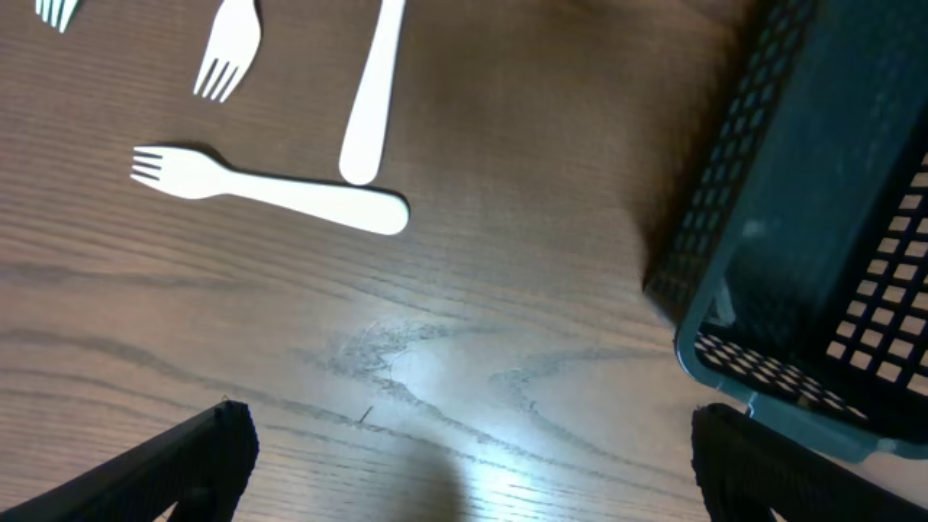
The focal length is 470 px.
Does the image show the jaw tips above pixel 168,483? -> Yes
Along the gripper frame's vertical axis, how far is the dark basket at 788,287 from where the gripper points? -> 2.4 inches down
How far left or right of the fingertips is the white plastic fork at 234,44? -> 5.0 inches left
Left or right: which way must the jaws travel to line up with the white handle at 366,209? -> Left
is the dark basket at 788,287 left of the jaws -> No
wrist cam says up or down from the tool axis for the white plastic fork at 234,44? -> Up
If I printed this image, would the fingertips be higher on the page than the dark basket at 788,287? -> No
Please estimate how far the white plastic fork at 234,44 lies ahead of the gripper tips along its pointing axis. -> Around 8.4 inches
